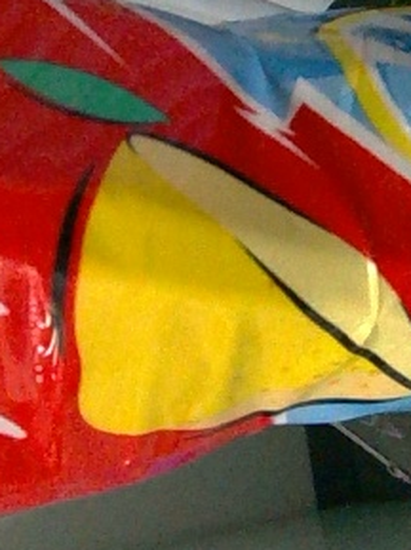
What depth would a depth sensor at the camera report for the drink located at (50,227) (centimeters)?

5.6

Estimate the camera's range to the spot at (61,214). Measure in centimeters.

5.6

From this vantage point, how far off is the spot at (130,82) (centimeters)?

6.2

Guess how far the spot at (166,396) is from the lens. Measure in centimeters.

6.0

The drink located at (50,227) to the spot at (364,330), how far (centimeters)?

2.6

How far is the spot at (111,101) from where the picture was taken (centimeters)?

6.0

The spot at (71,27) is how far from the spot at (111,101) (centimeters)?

0.8

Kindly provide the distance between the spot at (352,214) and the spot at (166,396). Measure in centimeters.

2.1

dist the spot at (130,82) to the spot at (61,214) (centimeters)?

1.3

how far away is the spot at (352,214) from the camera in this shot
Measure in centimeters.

6.2

